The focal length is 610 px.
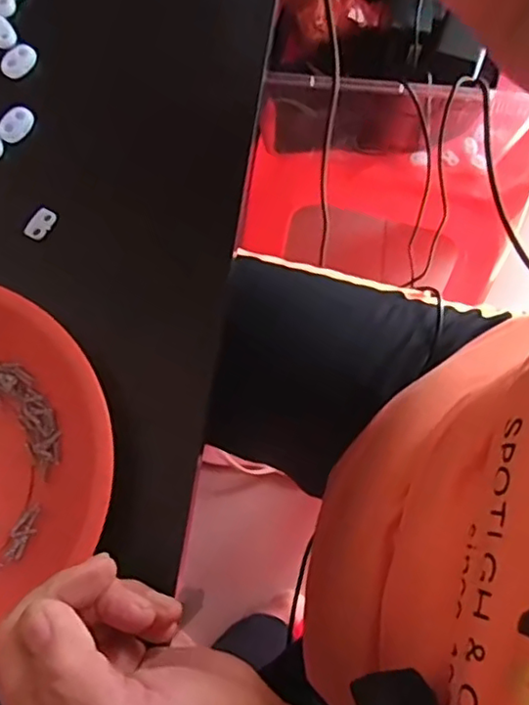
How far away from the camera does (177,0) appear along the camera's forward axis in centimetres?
51.8

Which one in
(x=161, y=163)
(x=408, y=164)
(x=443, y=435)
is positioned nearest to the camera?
(x=443, y=435)

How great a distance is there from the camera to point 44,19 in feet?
1.706

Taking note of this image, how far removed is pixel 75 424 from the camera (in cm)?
29.9

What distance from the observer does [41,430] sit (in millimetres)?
306

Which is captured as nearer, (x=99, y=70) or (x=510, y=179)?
(x=99, y=70)

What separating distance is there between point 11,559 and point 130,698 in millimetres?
124

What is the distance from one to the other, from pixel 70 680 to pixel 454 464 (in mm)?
191

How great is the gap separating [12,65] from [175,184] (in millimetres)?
249

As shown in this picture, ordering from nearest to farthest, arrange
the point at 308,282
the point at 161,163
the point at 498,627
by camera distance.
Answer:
the point at 498,627, the point at 308,282, the point at 161,163

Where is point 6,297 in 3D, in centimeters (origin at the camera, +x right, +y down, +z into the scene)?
(-12.9, -2.7, 30.8)

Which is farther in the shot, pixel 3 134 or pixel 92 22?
pixel 92 22

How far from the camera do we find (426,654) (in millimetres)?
260

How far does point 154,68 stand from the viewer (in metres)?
0.555

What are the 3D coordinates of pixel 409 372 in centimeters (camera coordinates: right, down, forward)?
(9.8, 1.3, 41.4)

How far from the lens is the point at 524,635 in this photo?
205 mm

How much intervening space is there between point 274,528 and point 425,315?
64.6 cm

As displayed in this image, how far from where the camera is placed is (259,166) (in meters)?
0.690

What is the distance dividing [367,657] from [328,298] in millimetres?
230

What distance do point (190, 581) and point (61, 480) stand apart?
0.748 meters

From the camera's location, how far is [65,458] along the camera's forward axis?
0.985ft

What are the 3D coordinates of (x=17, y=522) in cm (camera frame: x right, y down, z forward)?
(-12.0, 8.3, 29.5)

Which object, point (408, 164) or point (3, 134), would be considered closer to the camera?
point (3, 134)
